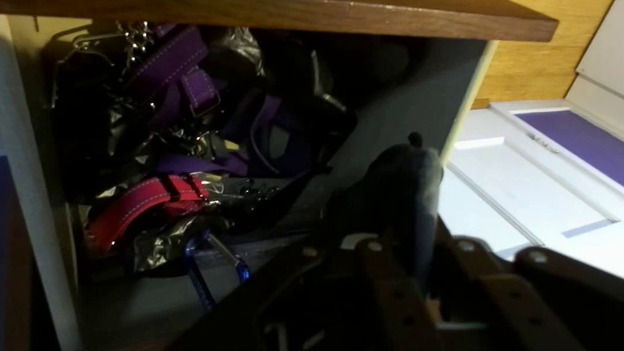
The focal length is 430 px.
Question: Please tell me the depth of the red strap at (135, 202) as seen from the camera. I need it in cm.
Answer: 36 cm

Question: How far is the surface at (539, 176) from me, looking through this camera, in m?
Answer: 1.50 m

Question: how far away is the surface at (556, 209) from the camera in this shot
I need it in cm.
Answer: 134 cm

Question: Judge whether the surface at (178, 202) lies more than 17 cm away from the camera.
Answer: Yes

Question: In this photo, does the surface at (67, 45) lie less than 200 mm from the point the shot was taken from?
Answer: No

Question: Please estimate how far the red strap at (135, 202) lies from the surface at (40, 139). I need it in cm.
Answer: 14 cm

